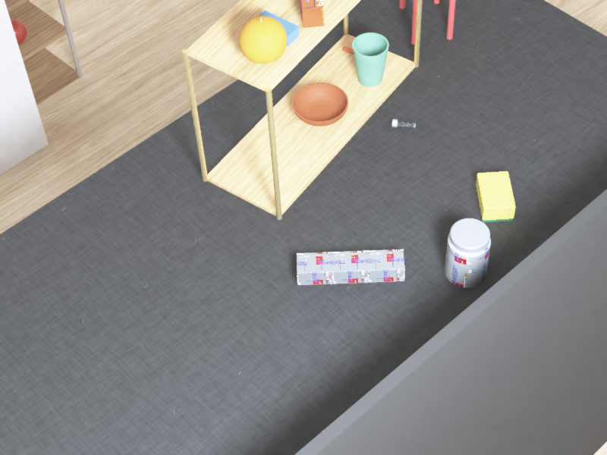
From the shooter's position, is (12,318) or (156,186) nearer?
(12,318)

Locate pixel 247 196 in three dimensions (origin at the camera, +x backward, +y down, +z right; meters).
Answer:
(-2.120, -0.059, -0.104)

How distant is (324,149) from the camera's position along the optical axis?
7.176 feet

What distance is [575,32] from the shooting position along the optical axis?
2.383 metres

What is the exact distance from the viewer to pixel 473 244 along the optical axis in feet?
6.210

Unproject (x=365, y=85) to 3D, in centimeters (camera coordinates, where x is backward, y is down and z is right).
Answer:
(-228.9, -28.7, 12.5)

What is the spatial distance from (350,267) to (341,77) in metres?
0.508

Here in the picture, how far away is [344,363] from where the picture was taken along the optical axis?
188.8 centimetres

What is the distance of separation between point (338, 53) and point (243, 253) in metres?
0.546

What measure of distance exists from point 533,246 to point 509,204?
0.281ft

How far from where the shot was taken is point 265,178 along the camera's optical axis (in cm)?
214.6

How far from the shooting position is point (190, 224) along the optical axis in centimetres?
209.2

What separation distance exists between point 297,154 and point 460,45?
17.87 inches

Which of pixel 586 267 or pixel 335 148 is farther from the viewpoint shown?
pixel 335 148

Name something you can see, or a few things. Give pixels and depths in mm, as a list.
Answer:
- sponge (495, 196): 2053 mm
- cup (370, 58): 2216 mm

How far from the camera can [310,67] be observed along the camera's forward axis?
7.698ft

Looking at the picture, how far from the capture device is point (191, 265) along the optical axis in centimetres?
203.0
